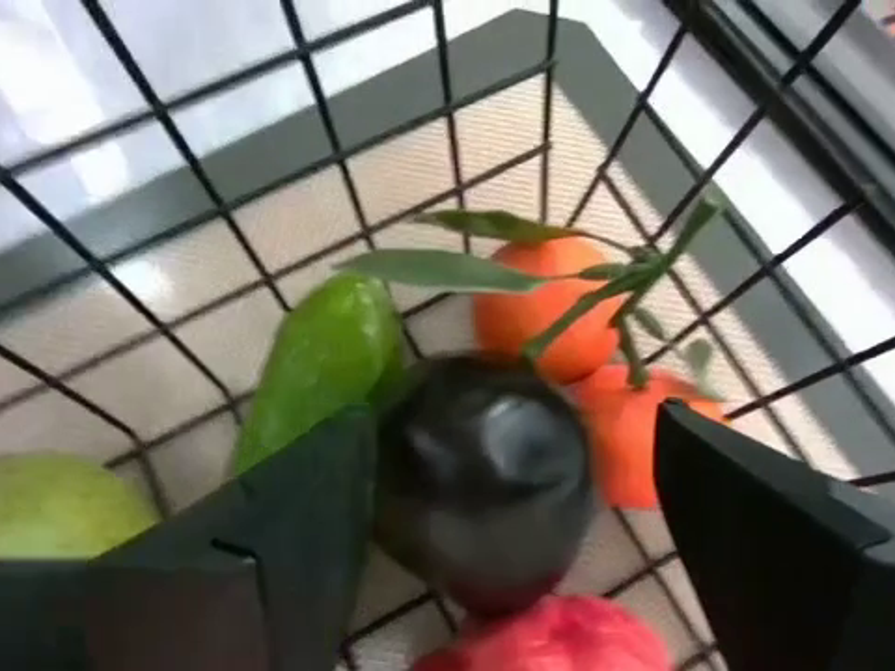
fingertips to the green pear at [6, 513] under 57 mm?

nope

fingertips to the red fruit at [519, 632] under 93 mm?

yep

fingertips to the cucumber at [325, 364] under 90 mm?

yep

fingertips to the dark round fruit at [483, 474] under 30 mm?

yep

